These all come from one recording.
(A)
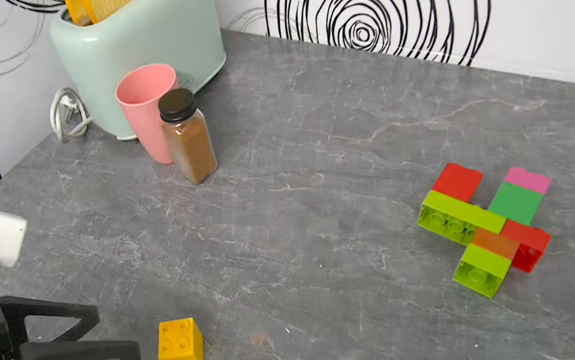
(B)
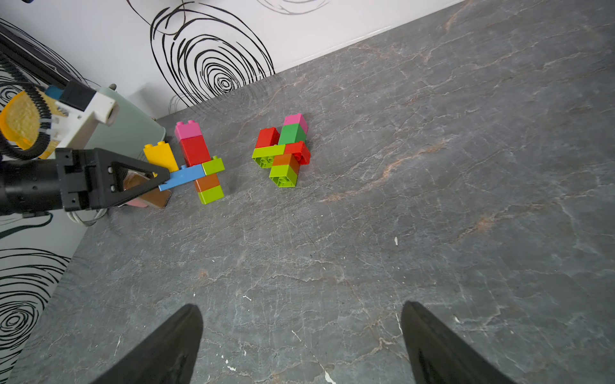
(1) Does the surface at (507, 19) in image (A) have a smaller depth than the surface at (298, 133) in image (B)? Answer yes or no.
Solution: No.
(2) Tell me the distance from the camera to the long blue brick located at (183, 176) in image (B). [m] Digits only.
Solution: 0.316
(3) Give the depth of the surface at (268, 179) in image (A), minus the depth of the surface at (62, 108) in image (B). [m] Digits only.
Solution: 0.232
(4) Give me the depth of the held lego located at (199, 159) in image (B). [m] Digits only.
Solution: 0.329
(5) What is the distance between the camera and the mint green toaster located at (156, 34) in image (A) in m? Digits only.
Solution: 0.495
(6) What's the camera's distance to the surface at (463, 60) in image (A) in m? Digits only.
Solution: 0.594
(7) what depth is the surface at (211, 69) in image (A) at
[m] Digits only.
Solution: 0.602
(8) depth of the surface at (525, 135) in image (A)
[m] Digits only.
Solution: 0.498
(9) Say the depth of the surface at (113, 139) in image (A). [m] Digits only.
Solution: 0.566
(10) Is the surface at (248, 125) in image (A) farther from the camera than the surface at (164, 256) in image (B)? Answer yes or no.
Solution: Yes.
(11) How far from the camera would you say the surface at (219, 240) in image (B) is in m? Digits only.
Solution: 0.363
